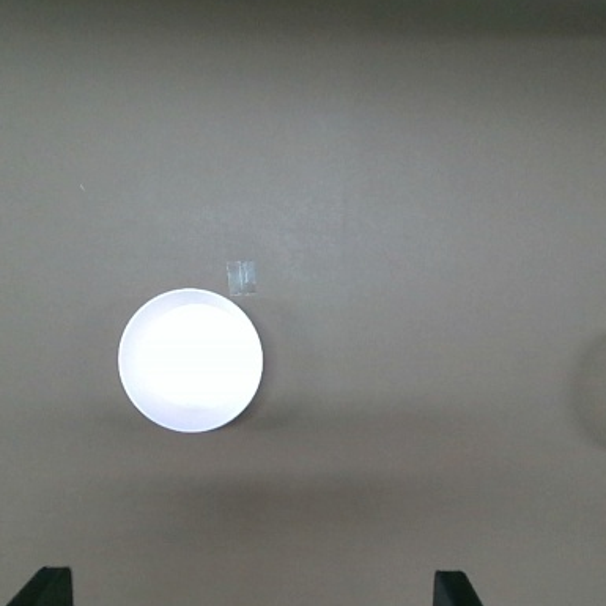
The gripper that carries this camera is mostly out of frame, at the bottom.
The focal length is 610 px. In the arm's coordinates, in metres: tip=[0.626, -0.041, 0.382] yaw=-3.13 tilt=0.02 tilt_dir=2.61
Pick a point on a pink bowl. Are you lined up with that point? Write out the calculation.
Pink bowl: at (191, 362)
Going straight down, the gripper lands at: (275, 378)
Error right in the image ≈ -0.075 m
Error up in the image ≈ 0.016 m
Image right, in the arm's axes = (cos(yaw), sin(yaw)) = (cos(-3.13), sin(-3.13)) = (-1.000, -0.012)
Image up, in the arm's axes = (-sin(yaw), cos(yaw)) = (0.012, -1.000)
Move = error right × image right + error up × image up = -0.075 × (-1.000, -0.012) + 0.016 × (0.012, -1.000) = (0.075, -0.015) m
Goal = tip + move = (0.626, -0.041) + (0.075, -0.015) = (0.701, -0.056) m
Distance to move = √(0.075² + (-0.015)²) = 0.076 m
Lined up (within 0.02 m)? 0.076 ≥ 0.02, so no
